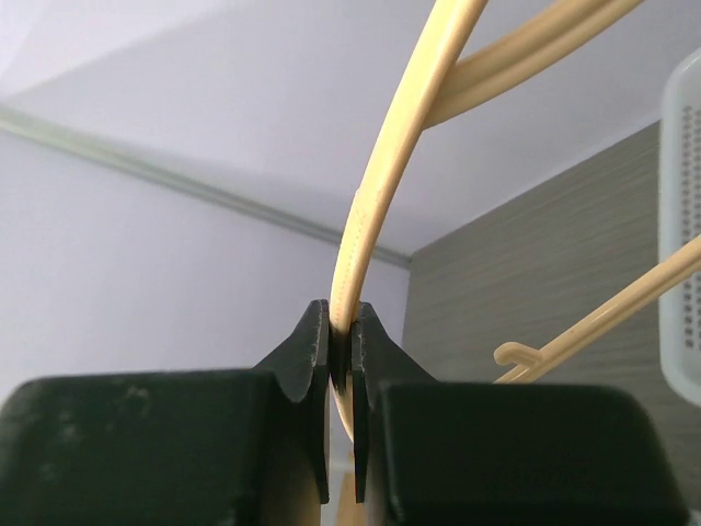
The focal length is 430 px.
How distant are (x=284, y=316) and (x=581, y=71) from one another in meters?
0.678

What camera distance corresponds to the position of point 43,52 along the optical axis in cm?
64.1

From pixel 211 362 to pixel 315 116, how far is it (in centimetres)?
49.7

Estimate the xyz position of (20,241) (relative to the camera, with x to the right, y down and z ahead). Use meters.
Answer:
(-0.577, -0.036, 0.737)

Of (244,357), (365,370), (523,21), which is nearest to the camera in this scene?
(365,370)

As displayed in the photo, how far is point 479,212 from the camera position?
2.806ft

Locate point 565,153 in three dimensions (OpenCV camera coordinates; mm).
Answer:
(334, -170, 666)

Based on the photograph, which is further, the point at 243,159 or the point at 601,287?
the point at 243,159

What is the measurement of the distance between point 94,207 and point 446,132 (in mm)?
655

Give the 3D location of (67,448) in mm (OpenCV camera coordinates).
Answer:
(-21, 14, 31)

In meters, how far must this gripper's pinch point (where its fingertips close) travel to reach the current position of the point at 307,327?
0.034

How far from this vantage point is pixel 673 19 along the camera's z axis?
1.503ft

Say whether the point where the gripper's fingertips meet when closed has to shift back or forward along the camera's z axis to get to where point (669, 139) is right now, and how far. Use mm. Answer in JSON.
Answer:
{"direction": "forward", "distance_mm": 281}

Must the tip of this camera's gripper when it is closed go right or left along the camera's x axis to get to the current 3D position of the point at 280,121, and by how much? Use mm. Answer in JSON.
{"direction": "left", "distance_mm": 114}

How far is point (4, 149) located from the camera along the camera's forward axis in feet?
2.515

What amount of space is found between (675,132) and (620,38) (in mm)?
138

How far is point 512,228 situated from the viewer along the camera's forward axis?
0.766 m

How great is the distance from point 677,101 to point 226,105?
60.1 cm

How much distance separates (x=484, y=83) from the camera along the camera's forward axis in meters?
0.087

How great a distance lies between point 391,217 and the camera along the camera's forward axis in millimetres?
927

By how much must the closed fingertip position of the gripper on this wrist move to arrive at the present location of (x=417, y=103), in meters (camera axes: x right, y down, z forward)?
(0.015, -0.049, -0.067)

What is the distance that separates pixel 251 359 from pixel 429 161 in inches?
20.28

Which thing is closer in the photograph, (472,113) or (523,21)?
(523,21)

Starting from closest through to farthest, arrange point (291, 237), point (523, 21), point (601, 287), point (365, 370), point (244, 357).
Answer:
point (365, 370)
point (523, 21)
point (601, 287)
point (244, 357)
point (291, 237)

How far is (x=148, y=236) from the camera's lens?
83.2 cm

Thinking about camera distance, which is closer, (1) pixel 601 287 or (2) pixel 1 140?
(1) pixel 601 287

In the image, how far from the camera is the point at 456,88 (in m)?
0.086
